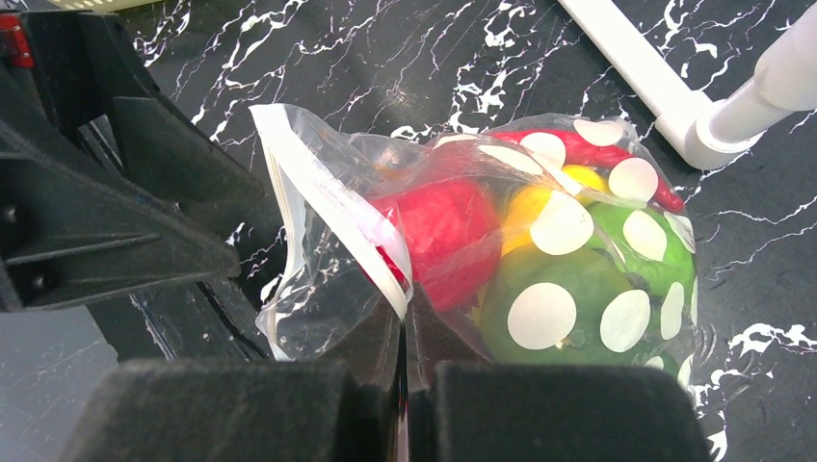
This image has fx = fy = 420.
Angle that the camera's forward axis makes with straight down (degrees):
19
